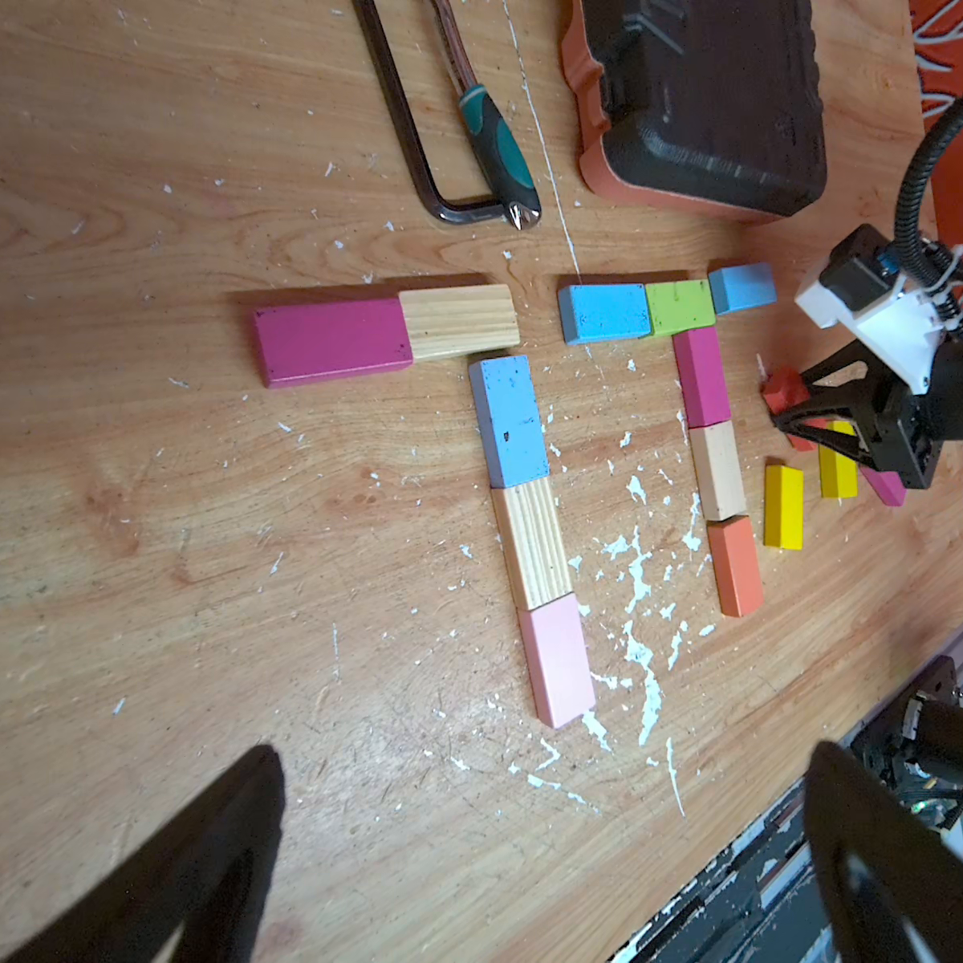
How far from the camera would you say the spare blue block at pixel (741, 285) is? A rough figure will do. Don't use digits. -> three hundred eighty-five millimetres
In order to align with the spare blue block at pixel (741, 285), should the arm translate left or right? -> right
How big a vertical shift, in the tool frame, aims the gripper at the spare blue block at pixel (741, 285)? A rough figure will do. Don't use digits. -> up by twenty-two millimetres
